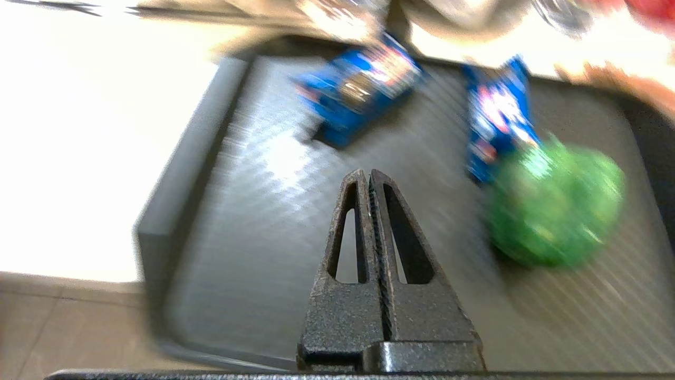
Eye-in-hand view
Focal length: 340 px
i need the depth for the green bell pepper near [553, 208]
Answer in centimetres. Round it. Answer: 22 cm
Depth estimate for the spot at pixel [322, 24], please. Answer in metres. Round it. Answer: 0.36 m
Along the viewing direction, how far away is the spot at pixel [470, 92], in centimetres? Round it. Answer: 33 cm
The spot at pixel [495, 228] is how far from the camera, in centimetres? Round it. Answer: 25 cm
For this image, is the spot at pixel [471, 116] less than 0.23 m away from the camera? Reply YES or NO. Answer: NO
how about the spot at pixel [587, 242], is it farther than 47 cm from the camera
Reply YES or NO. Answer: NO
